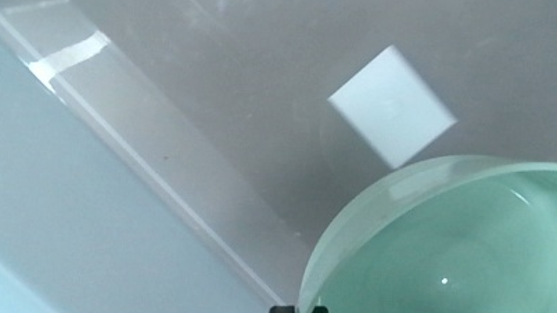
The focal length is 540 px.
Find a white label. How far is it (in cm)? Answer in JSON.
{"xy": [392, 105], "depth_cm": 23.7}
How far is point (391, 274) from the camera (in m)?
0.204
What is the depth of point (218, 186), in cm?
25.1
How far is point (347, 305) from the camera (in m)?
0.198
